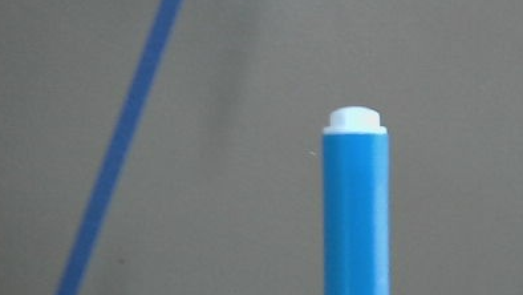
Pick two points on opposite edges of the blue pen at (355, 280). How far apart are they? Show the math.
Actual span ~ 1.3 cm
Opposite edges: (325, 281), (387, 280)
Apparent span = sqrt((387 - 325)**2 + (281 - 280)**2) = 62 px
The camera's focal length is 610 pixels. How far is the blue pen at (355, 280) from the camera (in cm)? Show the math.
Depth = focal length * actual span / apparent span = 610 * 1.3 / 62 = 12.8 cm
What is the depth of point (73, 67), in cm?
30.6
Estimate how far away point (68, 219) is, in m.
0.310
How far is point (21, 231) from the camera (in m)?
0.304
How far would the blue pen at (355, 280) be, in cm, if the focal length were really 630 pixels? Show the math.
Depth = focal length * actual span / apparent span = 630 * 1.3 / 62 = 13.2 cm
